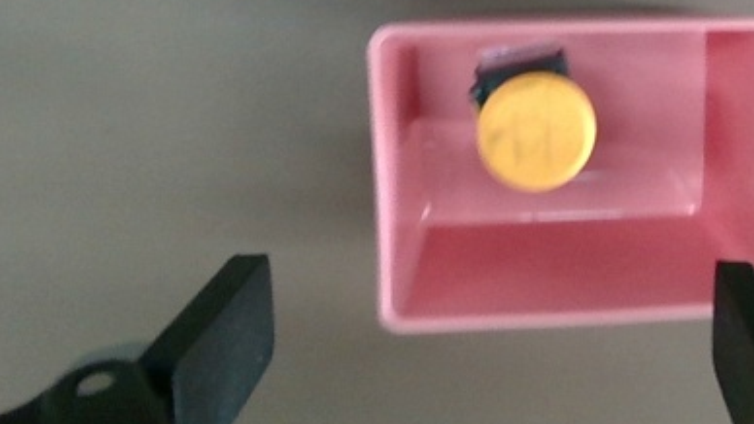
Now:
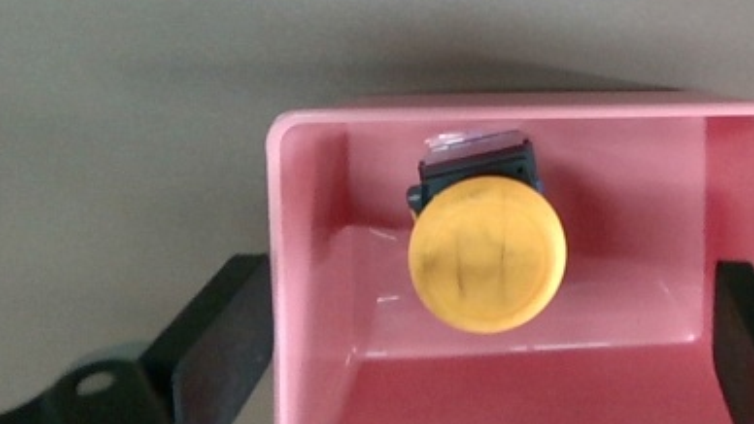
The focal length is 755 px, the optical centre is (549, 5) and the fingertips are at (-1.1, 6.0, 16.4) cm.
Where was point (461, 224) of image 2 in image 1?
[517, 108]
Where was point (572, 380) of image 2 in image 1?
[594, 239]
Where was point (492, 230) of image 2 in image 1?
[541, 113]
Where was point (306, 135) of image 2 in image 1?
[393, 44]
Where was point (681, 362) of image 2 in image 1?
[682, 227]
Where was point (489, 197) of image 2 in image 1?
[537, 88]
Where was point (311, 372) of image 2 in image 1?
[398, 231]
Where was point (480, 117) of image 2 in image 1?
[525, 31]
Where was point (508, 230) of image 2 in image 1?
[552, 113]
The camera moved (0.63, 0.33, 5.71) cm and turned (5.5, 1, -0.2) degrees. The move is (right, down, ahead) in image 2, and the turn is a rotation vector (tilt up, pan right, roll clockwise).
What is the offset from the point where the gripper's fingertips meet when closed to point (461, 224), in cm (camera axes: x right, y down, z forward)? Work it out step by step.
Same point in image 1: (517, 108)
Lens distortion: small
Corrected for the turn = (517, 108) rotated by (-5.5, -1, 0.2) degrees = (503, 183)
Parallax in x = 503 - 461 = 42 px
Pixels from centre = 503 - 549 = -46 px
Depth = (focal length * move right - pixels from centre * move ahead) / parallax = (755 * 0.63 - (-46) * 5.71) / 42 = (475.65 - (-262.66)) / 42 = 738.31 / 42 = 17.6 cm
Right of the camera = (x - centre x) * depth / focal length = (461 - 549) * 17.6 / 755 = -2.1 cm
Down from the camera = (y - centre y) * depth / focal length = (224 - 5) * 17.6 / 755 = 5.1 cm
Offset = (right, down, depth) - fingertips = (-2.1, 5.1, 17.6) - (-1.1, 6.0, 16.4) = (-1.0, -0.9, 1.2) cm
Would the fingertips close on that exact spot? maybe
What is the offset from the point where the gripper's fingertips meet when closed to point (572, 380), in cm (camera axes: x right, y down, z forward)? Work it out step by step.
Same point in image 1: (594, 239)
Lens distortion: small
Corrected for the turn = (594, 239) rotated by (-5.5, -1, 0.2) degrees = (581, 321)
Parallax in y = 321 - 380 = -59 px
Pixels from centre = 321 - 5 = 316 px
Depth = (focal length * move down - pixels from centre * move ahead) / parallax = (755 * 0.33 - 316 * 5.71) / (-59) = (249.15 - 1804.36) / (-59) = -1555.21 / (-59) = 26.4 cm
Right of the camera = (x - centre x) * depth / focal length = (572 - 549) * 26.4 / 755 = 0.8 cm
Down from the camera = (y - centre y) * depth / focal length = (380 - 5) * 26.4 / 755 = 13.1 cm
Offset = (right, down, depth) - fingertips = (0.8, 13.1, 26.4) - (-1.1, 6.0, 16.4) = (1.9, 7.1, 10.0) cm
Would the fingertips close on that exact spot? no
